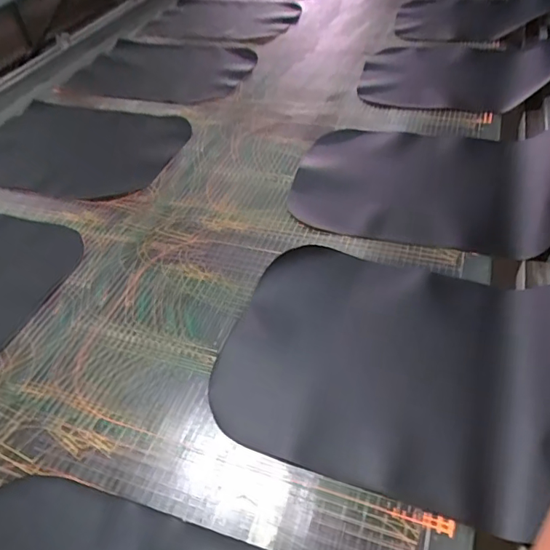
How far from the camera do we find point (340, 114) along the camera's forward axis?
3.322 feet

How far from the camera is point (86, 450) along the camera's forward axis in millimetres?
540

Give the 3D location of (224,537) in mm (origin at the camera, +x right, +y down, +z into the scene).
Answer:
(-49, 253, 467)

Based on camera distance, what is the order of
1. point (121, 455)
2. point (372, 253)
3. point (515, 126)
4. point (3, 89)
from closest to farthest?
point (121, 455), point (372, 253), point (515, 126), point (3, 89)

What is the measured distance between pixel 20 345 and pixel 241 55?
975 millimetres

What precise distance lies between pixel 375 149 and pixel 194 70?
67.9cm

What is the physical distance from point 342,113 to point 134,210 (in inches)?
18.92

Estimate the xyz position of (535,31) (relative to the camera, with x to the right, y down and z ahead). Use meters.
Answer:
(0.600, -0.561, 1.117)

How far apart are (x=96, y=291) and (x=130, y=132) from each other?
501 mm

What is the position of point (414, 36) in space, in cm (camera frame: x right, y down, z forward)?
(36.4, -62.2, 126.5)

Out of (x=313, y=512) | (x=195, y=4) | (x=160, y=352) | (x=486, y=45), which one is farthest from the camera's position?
(x=195, y=4)

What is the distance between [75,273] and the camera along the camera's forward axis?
0.747 meters

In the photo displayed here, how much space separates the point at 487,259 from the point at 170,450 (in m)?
0.494

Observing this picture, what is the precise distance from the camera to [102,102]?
1.156 meters

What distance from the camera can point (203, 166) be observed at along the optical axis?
0.932m

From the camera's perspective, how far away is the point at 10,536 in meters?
0.485

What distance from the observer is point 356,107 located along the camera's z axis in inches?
40.48

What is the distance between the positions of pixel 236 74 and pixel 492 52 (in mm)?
621

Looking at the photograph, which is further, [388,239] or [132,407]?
[388,239]

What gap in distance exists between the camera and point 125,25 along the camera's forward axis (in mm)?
1490

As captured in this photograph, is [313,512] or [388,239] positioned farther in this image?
[388,239]

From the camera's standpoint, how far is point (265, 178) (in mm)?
884

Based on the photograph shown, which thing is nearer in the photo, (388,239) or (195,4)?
(388,239)
